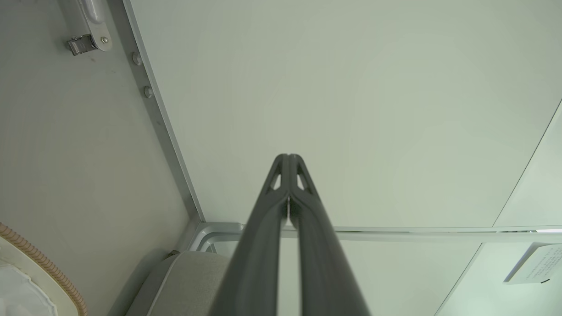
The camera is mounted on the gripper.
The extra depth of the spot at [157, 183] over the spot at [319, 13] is 25.8 cm.
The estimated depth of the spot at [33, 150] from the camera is 39.8 cm.
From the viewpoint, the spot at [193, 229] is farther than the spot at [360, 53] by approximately 46.4 cm.
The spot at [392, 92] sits 57.4 cm from the camera.
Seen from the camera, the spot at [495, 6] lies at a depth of 43.3 cm.
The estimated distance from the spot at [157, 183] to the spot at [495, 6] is 102.1 cm.
